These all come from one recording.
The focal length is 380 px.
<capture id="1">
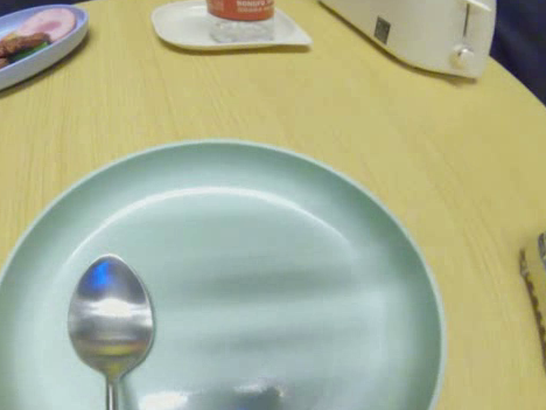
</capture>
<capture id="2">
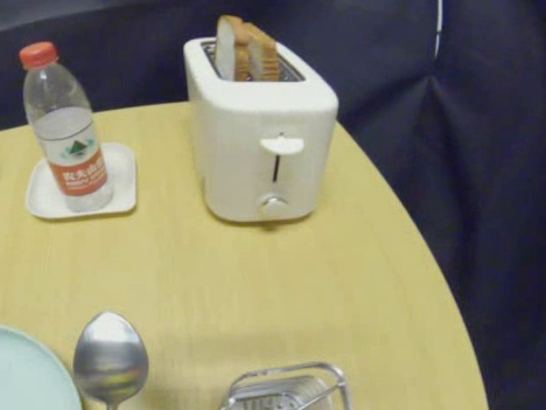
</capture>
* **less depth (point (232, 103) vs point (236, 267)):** Point (232, 103)
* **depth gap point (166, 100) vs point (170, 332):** 38.4 cm
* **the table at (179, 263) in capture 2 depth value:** 36.0 cm
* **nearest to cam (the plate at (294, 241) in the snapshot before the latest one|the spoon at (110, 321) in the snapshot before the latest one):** The spoon
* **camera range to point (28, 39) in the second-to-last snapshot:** 29.8 cm
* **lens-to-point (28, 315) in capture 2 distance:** 28.4 cm
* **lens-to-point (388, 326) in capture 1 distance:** 17.1 cm
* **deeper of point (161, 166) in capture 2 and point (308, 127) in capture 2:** Point (161, 166) in capture 2
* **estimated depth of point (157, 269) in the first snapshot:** 17.4 cm
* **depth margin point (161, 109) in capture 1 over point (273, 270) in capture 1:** 8.1 cm
